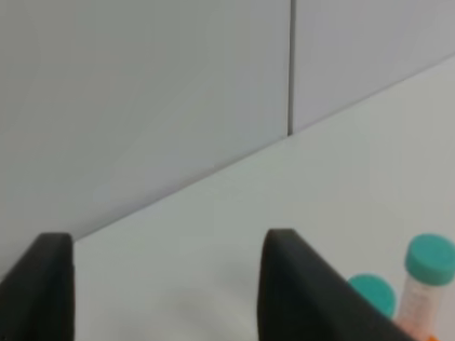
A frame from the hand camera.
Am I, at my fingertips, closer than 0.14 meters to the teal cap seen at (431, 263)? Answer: no
